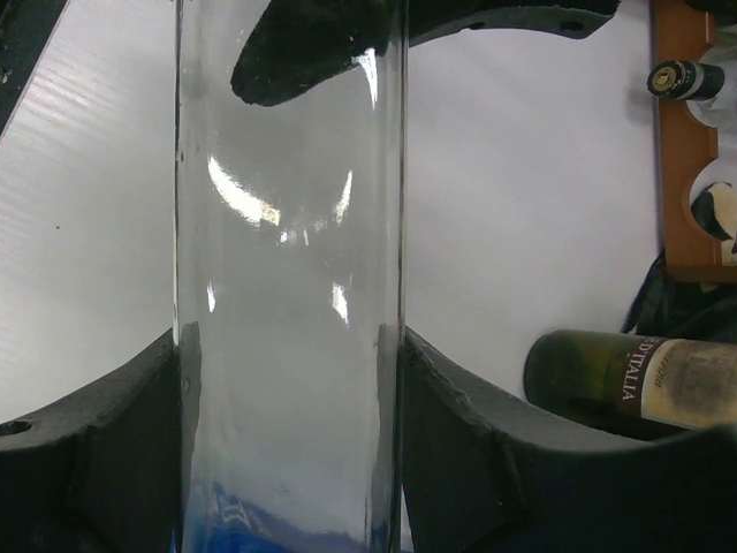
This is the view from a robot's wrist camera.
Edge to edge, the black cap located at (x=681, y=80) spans 29 mm.
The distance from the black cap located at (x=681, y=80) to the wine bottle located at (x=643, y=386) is 261 mm.
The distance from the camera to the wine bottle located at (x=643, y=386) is 297 mm.
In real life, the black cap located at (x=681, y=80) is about 59 mm long.
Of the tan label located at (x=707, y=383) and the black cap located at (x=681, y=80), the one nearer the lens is the tan label.
